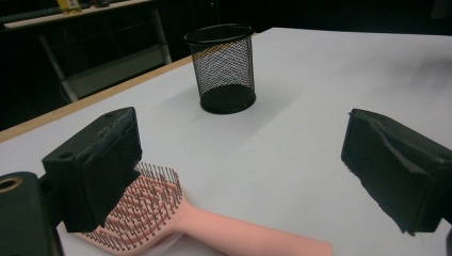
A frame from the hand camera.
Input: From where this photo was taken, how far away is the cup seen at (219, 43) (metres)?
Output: About 0.262 metres
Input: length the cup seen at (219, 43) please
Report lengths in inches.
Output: About 4.9 inches
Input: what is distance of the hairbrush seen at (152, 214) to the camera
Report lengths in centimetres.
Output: About 17.8 centimetres
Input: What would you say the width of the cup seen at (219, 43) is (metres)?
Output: About 0.073 metres
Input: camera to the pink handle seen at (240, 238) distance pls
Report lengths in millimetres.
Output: About 146 millimetres
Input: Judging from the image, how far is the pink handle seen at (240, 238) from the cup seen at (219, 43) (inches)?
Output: About 8.0 inches
